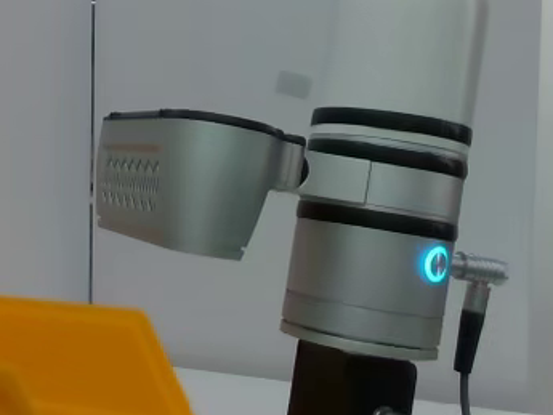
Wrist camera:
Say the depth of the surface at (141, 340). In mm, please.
Around 541 mm
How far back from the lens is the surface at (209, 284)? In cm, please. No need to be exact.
Around 88 cm
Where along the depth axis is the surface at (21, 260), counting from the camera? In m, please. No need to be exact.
Around 0.80 m
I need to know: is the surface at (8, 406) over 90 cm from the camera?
No
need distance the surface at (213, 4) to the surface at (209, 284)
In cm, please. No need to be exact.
Around 25 cm
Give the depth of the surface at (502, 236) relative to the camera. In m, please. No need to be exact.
Around 0.82 m
